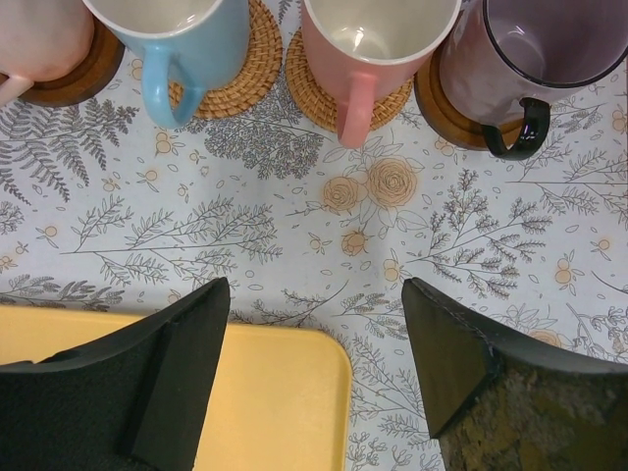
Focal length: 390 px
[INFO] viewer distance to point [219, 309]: 0.135 metres
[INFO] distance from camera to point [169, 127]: 0.215 metres
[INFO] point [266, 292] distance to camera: 0.297 metres
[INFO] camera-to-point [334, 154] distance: 0.298 metres
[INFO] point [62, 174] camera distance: 0.292 metres
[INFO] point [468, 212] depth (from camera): 0.302 metres
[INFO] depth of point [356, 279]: 0.299 metres
